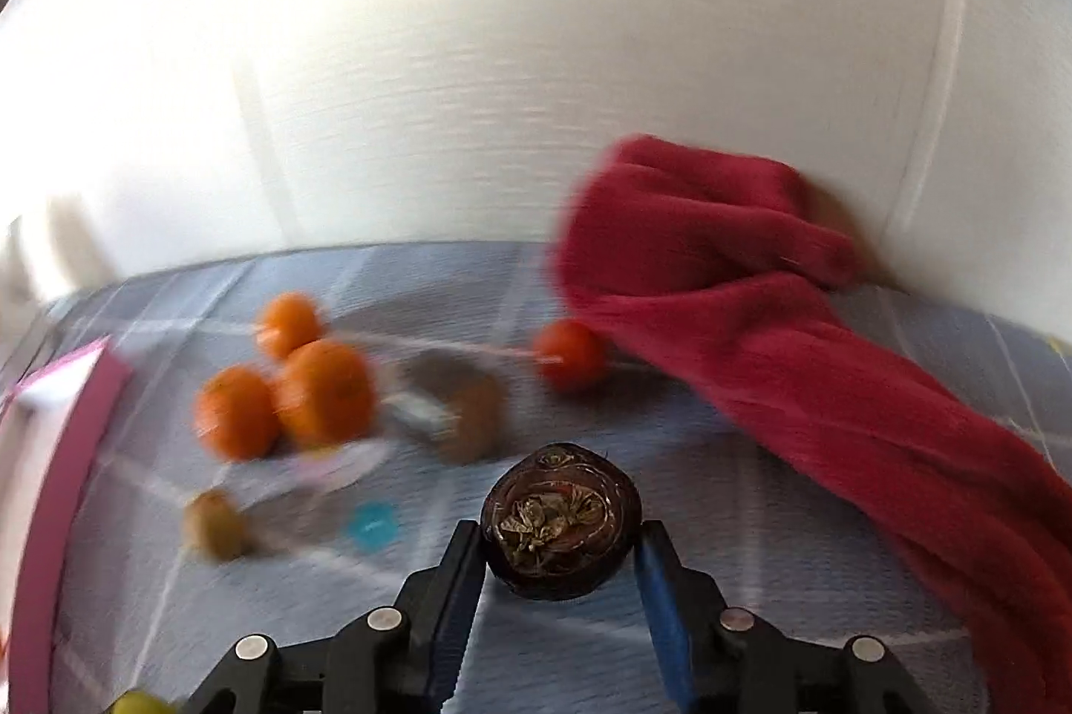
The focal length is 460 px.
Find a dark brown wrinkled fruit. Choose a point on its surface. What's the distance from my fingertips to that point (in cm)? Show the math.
Where the fingertips would meet: at (562, 536), depth ≈ 12.9 cm
Dark brown wrinkled fruit: at (562, 516), depth ≈ 10.9 cm
Forward = object depth - fingertip depth = 10.9 - 12.9 = -2.0 cm
Right of the fingertips ≈ 0.0 cm
Down from the fingertips ≈ -1.1 cm
Straight-line distance = √(forward² + right² + down²) = √((-2.0)² + 0.0² + (-1.1)²) = 2.3 cm
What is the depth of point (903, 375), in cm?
11.9
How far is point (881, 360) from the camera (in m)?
0.126
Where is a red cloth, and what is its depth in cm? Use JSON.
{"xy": [690, 255], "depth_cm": 14.3}
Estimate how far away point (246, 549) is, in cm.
13.6
